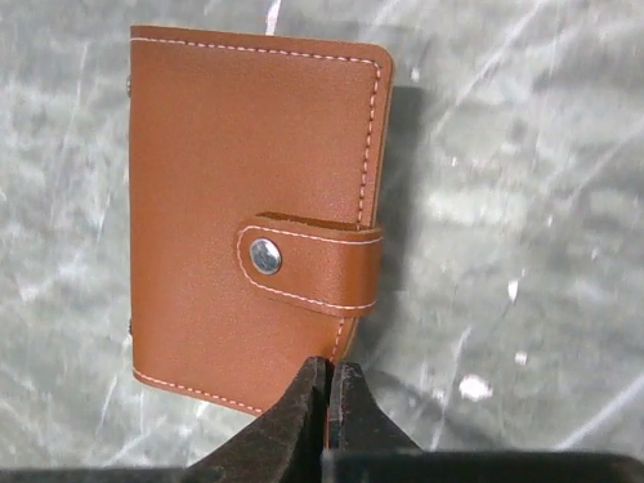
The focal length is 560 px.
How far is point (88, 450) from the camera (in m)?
0.221
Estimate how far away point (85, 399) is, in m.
0.214
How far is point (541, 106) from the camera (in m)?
0.128
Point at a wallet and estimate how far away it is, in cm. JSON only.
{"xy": [258, 108], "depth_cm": 13.7}
